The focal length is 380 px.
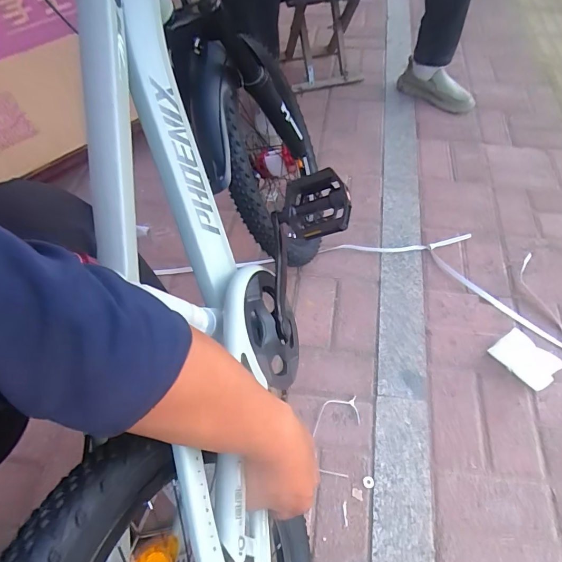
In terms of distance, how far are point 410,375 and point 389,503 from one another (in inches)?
9.74

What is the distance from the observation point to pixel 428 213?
98.9 cm

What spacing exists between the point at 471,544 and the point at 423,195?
814mm

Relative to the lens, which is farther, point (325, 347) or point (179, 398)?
point (325, 347)

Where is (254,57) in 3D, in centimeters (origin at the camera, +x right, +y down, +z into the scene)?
(-4.0, -36.1, 66.7)

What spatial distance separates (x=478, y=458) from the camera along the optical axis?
62.2 cm

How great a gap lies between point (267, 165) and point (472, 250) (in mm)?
525

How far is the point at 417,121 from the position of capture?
3.985ft

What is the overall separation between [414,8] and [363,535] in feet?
5.395

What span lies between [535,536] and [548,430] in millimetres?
188

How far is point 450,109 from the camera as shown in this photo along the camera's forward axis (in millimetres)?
1220

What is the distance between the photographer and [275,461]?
335 mm

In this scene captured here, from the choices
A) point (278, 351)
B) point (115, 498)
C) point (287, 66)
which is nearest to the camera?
point (115, 498)

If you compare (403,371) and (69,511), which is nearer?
(69,511)

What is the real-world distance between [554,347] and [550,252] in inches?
10.18

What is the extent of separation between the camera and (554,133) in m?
1.157

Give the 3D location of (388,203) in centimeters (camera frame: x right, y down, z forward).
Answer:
(29.4, -20.1, 102.2)

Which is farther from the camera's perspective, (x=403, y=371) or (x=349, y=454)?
(x=403, y=371)

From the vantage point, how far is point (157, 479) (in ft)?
1.046

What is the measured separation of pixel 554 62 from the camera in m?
1.356

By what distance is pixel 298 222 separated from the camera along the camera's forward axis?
517 mm

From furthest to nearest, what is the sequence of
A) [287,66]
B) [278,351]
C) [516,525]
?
1. [287,66]
2. [516,525]
3. [278,351]

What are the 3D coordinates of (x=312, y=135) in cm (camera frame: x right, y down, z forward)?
(10.3, -43.3, 119.8)
